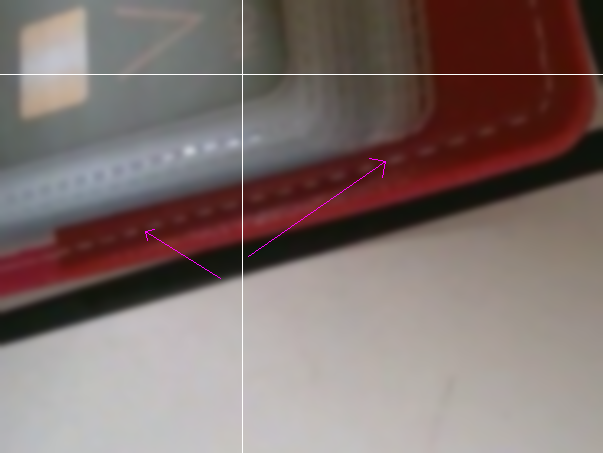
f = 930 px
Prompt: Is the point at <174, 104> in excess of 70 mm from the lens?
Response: yep

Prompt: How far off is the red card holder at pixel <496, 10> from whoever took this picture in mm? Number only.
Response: 82

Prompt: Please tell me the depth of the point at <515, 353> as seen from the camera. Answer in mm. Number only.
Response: 82

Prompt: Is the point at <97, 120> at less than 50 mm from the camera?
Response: nope

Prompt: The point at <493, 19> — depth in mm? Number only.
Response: 82

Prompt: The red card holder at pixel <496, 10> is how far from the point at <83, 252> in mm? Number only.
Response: 49

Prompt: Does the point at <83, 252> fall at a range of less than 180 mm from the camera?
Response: yep

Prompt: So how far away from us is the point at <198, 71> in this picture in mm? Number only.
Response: 88

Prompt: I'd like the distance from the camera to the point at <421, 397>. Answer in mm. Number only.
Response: 85

